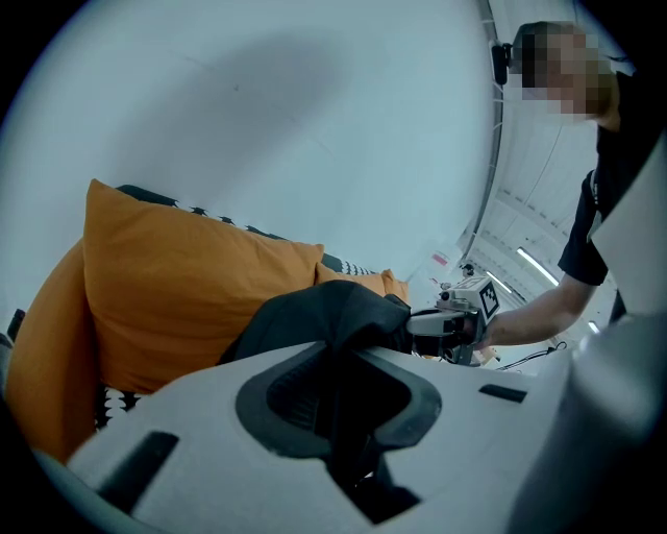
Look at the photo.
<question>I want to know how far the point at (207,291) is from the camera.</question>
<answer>Maybe 21.4 cm.</answer>
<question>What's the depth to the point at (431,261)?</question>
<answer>Roughly 157.8 cm.</answer>
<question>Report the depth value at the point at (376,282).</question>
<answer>76.0 cm or so.</answer>
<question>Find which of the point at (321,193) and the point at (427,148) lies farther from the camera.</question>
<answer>The farther one is the point at (427,148).</answer>
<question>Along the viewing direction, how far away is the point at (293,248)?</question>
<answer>Its depth is about 37.9 cm.</answer>
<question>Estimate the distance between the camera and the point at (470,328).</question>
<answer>20.6 cm from the camera.</answer>
